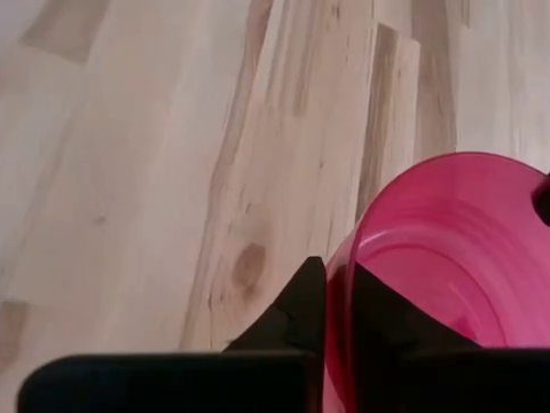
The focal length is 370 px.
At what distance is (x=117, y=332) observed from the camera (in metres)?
0.187

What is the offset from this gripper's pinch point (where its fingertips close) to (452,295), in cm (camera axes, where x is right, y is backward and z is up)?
(5.0, -3.0, -1.5)

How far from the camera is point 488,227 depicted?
13.7cm

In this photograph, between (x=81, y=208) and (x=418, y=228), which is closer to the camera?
(x=418, y=228)

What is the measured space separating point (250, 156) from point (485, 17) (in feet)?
1.000

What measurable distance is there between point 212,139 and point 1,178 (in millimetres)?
106

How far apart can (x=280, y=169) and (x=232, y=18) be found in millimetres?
108

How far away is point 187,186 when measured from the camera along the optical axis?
216 millimetres

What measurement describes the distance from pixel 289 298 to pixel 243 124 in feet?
0.582

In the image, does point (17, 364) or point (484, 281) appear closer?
point (484, 281)

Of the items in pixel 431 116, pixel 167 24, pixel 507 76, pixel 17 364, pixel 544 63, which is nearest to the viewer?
pixel 17 364

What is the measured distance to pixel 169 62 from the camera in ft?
0.755

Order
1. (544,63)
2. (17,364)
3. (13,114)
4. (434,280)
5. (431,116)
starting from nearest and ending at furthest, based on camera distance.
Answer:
1. (434,280)
2. (17,364)
3. (13,114)
4. (431,116)
5. (544,63)

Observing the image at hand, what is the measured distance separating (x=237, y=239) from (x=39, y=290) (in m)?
0.099

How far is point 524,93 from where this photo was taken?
1.166ft

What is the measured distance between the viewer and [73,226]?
19.1 cm

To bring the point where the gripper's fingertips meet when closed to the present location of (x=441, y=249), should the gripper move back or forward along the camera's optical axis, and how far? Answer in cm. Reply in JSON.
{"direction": "forward", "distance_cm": 3.2}

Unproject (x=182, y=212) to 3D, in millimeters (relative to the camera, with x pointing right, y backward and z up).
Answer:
(-51, -212, -4)

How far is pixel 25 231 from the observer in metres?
0.184

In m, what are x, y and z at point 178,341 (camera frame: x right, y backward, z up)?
(-0.050, -0.196, -0.070)

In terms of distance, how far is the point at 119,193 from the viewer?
0.664ft

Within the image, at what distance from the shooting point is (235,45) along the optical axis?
0.250 m

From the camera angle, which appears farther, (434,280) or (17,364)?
(17,364)

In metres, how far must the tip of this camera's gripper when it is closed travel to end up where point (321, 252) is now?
0.129

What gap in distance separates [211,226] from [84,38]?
0.418ft

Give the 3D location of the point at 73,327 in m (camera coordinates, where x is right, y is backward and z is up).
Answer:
(-0.095, -0.181, -0.057)

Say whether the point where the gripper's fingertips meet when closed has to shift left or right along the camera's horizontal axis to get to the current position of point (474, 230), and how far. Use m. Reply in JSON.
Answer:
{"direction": "right", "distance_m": 0.059}
